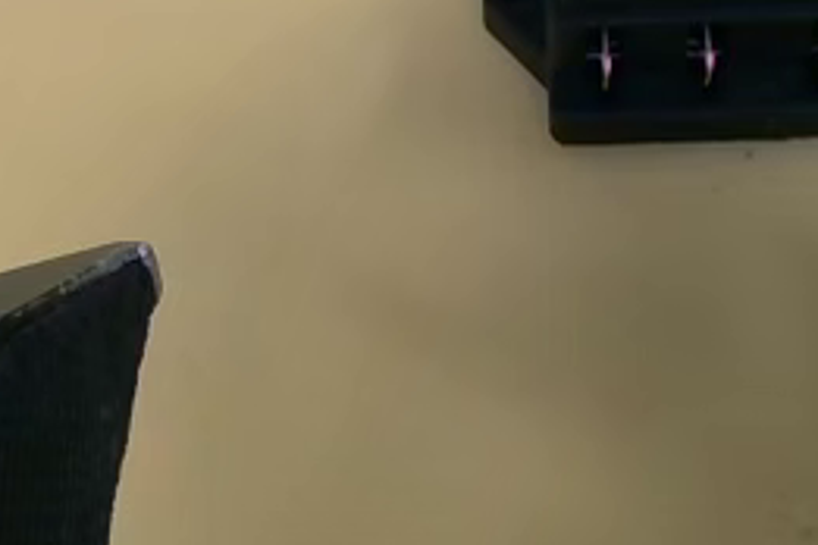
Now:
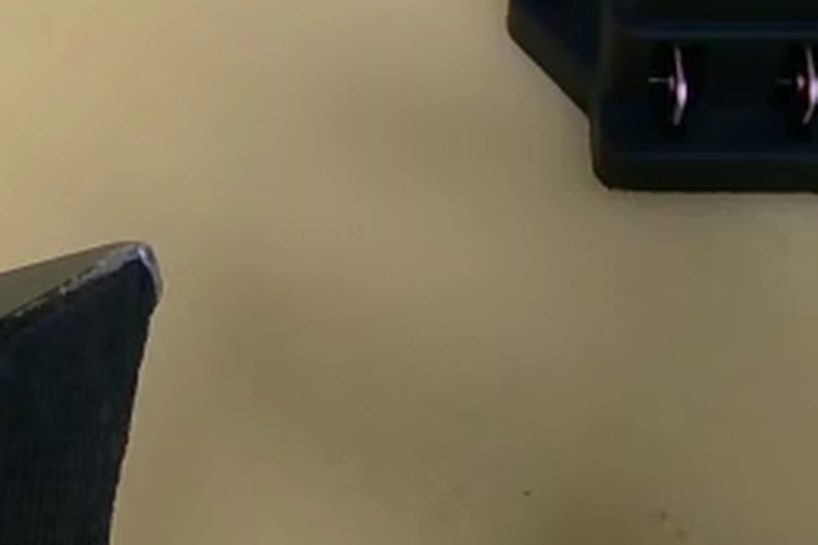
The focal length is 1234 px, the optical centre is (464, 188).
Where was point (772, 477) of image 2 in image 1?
[721, 366]
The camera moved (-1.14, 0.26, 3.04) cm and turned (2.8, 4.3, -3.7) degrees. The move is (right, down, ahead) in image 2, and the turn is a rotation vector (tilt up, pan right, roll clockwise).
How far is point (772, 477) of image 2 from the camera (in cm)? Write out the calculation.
Same point in image 1: (721, 366)
Lens distortion: small
With the camera's turn undone = (721, 366) rotated by (-2.8, -4.3, 3.7) degrees = (614, 439)
Parallax in x = 614 - 772 = -158 px
Pixels from centre = 614 - 464 = 150 px
Depth = (focal length · move right - pixels from centre · move ahead) / parallax = (1234 · (-1.14) - 150 · 3.04) / (-158) = (-1406.76 - 456) / (-158) = -1862.76 / (-158) = 11.8 cm
